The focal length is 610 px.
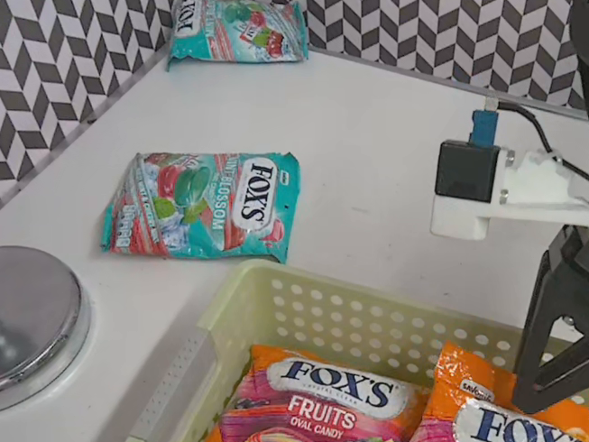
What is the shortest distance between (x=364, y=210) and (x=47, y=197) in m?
0.300

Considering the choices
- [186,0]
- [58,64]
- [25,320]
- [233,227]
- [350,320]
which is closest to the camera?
[350,320]

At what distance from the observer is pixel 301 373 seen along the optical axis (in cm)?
40.6

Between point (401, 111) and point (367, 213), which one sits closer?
point (367, 213)

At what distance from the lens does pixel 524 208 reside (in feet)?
1.003

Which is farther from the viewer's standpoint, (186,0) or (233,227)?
(186,0)

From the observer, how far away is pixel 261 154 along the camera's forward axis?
23.94 inches

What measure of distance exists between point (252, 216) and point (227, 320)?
0.479 ft

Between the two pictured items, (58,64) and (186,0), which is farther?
(186,0)

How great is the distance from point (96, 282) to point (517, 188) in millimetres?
365

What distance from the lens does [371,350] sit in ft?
1.413

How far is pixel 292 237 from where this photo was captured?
1.828ft

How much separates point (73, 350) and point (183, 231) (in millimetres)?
129

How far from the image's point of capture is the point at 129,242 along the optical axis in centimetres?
53.9

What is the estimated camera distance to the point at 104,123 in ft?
2.261

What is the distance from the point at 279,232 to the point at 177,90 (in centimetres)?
25.8

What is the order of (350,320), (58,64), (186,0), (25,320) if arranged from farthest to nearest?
(186,0), (58,64), (25,320), (350,320)

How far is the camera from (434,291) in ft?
1.646

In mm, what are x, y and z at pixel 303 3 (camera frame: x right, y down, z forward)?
(20, -241, 804)

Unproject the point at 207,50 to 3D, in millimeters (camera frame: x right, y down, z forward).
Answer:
(-87, -167, 726)

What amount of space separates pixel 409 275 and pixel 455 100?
0.802ft

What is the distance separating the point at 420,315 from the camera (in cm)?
39.2

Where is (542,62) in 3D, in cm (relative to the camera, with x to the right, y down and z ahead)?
(29.3, -16.7, 71.8)
